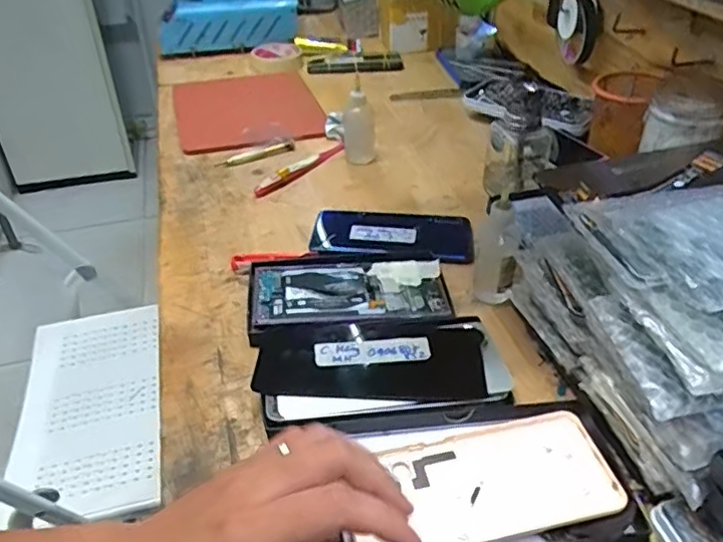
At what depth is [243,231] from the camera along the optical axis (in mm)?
618

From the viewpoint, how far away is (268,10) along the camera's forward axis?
3.188 ft

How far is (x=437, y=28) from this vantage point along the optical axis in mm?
988

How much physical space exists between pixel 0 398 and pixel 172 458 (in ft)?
3.558

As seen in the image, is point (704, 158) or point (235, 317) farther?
point (235, 317)

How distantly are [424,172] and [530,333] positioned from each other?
0.274 metres

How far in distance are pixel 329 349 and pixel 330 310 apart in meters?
0.048

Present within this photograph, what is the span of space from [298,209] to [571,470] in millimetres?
381

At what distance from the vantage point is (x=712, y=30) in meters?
0.585

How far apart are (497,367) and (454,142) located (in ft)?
1.301

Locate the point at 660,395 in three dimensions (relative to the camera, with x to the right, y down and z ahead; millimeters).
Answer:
(155, 65, 320)

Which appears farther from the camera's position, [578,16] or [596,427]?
[578,16]

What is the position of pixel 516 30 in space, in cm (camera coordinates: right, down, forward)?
(23.0, -35.7, 91.3)

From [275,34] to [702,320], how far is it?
89.3 cm

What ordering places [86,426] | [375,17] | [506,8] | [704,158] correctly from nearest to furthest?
[704,158]
[86,426]
[506,8]
[375,17]

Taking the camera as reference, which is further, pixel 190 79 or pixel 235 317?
pixel 190 79

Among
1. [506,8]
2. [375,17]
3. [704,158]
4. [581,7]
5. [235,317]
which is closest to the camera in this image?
[704,158]

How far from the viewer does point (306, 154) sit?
28.73 inches

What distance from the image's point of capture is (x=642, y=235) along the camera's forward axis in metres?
0.335

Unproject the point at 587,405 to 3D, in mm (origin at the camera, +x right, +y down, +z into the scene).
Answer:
(154, 92, 419)

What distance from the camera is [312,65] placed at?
0.948m

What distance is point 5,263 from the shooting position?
1.630 meters

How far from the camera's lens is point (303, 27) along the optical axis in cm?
106.0
